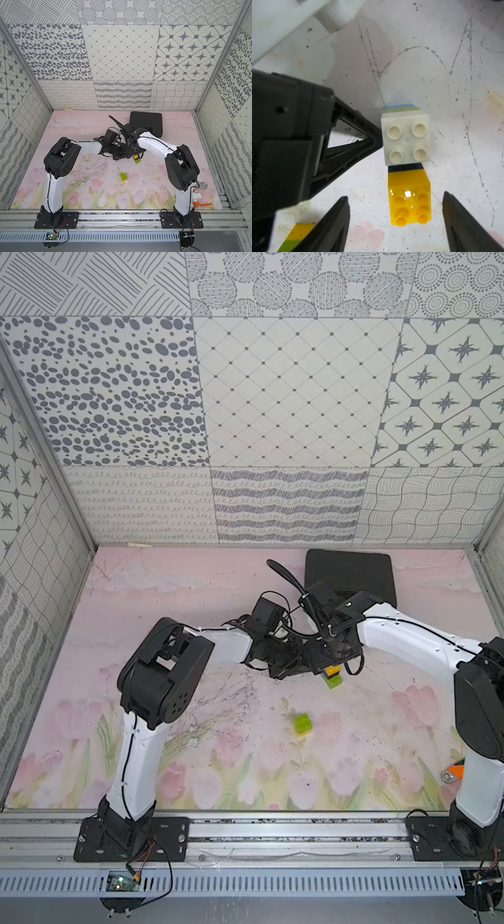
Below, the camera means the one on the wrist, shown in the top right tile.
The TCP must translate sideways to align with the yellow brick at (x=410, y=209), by 0.4 in right.
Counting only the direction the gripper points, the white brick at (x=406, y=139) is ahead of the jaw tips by 0.7 in.
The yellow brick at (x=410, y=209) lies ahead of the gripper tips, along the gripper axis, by 0.2 in.
